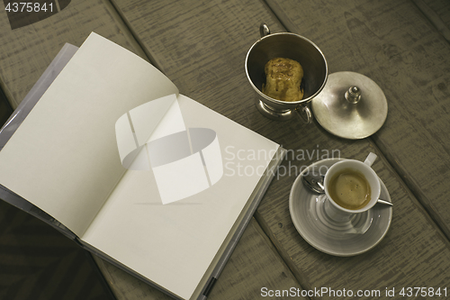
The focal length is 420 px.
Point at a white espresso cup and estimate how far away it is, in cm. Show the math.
Location: (368, 177)
Endpoints: (331, 218), (373, 153)
Size in pixels = √((373 - 331)² + (218 - 153)²) = 77 px
Physical size ≈ 8.5 cm
Depth = focal length · physical size / size in pixels = 420 · 8.5 / 77 = 46.4 cm
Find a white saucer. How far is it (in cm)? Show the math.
Location: (332, 230)
Endpoints: (289, 198), (381, 240)
Size in pixels = √((381 - 289)² + (240 - 198)²) = 101 px
Physical size ≈ 11.8 cm
Depth = focal length · physical size / size in pixels = 420 · 11.8 / 101 = 49.1 cm
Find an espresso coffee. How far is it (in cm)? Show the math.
Location: (349, 189)
Endpoints: (332, 177), (368, 202)
Size in pixels = √((368 - 332)² + (202 - 177)²) = 44 px
Physical size ≈ 4.9 cm
Depth = focal length · physical size / size in pixels = 420 · 4.9 / 44 = 46.8 cm
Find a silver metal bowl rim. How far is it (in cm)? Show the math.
Location: (281, 101)
Endpoints: (246, 58), (326, 82)
Size in pixels = √((326 - 246)² + (82 - 58)²) = 84 px
Physical size ≈ 9.2 cm
Depth = focal length · physical size / size in pixels = 420 · 9.2 / 84 = 46.0 cm
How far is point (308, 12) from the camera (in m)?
0.581
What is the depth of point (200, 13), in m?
0.577
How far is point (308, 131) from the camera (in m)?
0.528
